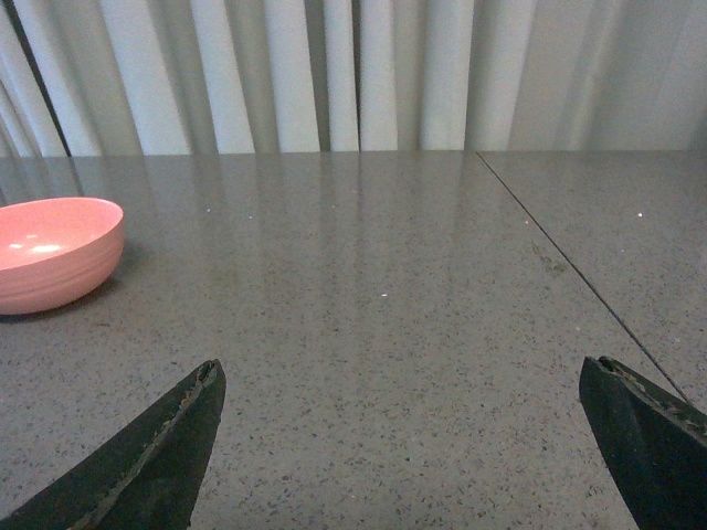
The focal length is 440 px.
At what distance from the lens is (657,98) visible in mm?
695

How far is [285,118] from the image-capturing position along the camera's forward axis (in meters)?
0.702

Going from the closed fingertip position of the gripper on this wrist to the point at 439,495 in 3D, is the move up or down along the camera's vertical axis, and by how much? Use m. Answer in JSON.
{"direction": "down", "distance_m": 0.083}

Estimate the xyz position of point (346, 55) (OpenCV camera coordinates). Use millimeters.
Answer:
(-12, -320, 651)

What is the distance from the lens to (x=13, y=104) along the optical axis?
0.697 metres

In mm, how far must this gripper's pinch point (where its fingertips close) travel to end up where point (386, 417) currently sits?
155

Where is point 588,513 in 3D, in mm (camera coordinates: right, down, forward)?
(105, 110, 196)

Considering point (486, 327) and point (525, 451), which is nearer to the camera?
point (525, 451)

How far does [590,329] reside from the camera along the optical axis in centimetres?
31.1

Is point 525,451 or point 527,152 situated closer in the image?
point 525,451

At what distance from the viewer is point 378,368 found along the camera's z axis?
279 millimetres

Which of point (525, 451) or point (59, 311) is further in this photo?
point (59, 311)

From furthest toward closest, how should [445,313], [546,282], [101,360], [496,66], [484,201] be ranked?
[496,66]
[484,201]
[546,282]
[445,313]
[101,360]

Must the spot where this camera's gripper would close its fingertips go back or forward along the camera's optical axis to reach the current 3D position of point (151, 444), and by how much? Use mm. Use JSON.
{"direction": "back", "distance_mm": 30}

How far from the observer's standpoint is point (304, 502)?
203mm

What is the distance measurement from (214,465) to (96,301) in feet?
0.645

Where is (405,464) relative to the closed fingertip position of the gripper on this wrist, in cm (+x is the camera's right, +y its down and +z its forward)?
(1.8, 7.5, 11.9)

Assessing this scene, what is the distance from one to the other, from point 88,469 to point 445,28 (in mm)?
710

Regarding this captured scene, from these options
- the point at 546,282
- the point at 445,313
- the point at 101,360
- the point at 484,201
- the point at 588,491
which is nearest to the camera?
the point at 588,491

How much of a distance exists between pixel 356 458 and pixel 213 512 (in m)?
0.071

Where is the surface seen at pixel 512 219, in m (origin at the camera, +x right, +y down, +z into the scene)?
(0.171, -0.056, 0.476)

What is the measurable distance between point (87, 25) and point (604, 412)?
82.4cm

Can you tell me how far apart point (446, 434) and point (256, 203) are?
1.239ft

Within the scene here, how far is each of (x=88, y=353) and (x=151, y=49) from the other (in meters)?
0.536

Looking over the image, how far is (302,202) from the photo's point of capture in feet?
1.737

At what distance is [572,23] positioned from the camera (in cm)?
64.6

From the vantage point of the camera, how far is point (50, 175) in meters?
0.637
